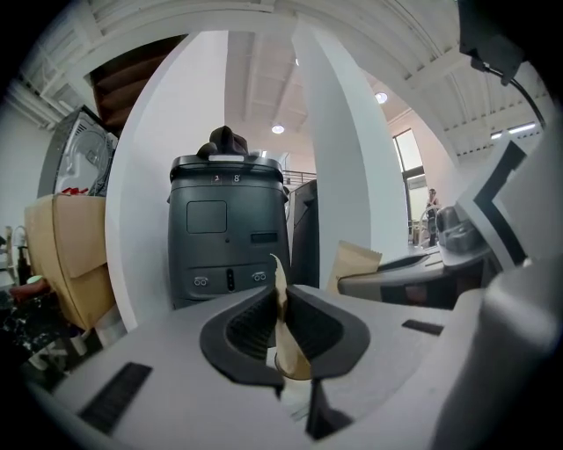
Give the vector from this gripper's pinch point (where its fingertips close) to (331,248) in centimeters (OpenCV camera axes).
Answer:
(16.7, 3.3, 32.9)

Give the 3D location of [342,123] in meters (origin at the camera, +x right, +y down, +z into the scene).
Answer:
(0.188, -0.304, 0.325)

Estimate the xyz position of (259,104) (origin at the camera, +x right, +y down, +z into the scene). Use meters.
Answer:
(-0.777, -4.495, 3.960)

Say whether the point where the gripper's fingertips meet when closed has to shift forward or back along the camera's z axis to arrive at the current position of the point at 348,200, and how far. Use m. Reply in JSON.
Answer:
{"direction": "forward", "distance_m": 0.237}

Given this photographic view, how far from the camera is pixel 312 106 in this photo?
0.466 metres

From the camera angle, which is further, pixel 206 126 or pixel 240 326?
pixel 206 126

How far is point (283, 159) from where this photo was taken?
5.872 m

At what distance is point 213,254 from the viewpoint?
1.513ft

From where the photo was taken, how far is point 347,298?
0.074 meters

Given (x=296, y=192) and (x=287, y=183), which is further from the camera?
(x=287, y=183)

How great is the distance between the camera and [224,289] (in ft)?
1.528

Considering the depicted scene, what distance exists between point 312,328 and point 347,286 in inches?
2.72

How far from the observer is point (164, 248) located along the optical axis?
569 millimetres

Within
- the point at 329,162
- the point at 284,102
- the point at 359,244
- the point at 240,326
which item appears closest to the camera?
the point at 240,326

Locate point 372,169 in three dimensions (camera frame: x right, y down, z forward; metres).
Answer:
(0.236, -0.140, 0.288)

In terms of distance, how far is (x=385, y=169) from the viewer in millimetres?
304

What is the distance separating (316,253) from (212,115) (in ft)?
6.659

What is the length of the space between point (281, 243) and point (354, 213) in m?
0.333

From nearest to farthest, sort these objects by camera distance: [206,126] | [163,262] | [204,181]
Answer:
[204,181] < [163,262] < [206,126]

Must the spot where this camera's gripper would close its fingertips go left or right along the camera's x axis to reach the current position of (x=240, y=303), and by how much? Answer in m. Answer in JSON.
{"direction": "left", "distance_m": 0.033}

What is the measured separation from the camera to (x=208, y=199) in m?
0.464

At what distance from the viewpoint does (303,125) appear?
5077mm

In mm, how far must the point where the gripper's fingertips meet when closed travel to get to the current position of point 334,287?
68

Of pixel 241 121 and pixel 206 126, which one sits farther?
pixel 241 121

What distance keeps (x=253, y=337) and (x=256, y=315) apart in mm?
15

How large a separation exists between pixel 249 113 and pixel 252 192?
5.776 m

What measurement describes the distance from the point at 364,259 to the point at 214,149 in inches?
20.00
